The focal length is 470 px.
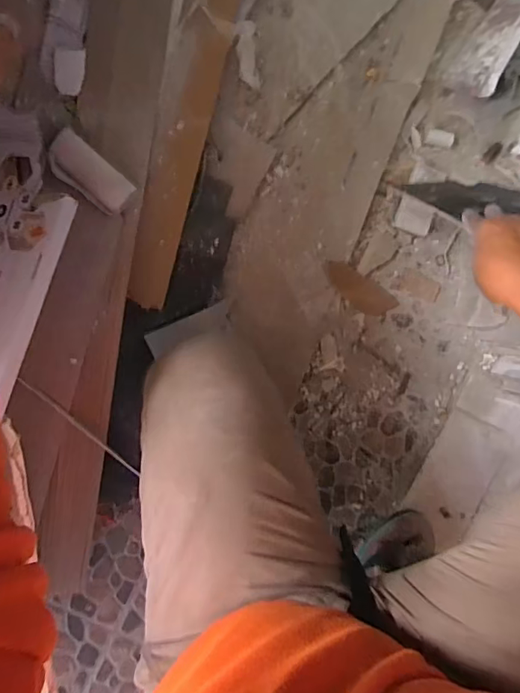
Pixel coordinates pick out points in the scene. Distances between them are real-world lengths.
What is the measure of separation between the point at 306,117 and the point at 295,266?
0.734 ft

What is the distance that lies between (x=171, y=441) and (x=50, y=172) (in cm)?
34.2

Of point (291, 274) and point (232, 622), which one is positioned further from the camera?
point (291, 274)

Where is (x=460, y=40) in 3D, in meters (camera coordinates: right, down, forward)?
(0.323, -0.493, 0.754)

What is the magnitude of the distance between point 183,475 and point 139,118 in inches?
17.64

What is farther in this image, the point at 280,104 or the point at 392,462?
the point at 392,462

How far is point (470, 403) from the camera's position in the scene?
0.806 m

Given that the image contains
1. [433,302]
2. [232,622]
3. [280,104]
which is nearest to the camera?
[232,622]

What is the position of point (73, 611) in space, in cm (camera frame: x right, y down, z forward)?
(-31.7, 44.9, 79.4)

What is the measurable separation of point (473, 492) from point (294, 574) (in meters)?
0.461

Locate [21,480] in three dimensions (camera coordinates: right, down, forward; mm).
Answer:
(-236, 134, 466)

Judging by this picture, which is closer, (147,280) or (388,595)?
(388,595)

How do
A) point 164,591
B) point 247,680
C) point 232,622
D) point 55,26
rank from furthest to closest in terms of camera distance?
point 55,26
point 164,591
point 232,622
point 247,680

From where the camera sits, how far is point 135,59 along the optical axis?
590 millimetres

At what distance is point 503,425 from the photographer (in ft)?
2.668

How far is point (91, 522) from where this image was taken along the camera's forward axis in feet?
2.291

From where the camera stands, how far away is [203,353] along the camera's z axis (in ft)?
1.754

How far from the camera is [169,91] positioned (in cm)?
60.7

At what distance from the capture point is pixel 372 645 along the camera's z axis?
0.358m

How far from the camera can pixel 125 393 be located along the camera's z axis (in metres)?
0.692

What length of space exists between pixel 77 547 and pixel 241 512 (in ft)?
1.178

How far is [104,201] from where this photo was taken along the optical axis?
0.571 m

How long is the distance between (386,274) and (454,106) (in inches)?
11.19
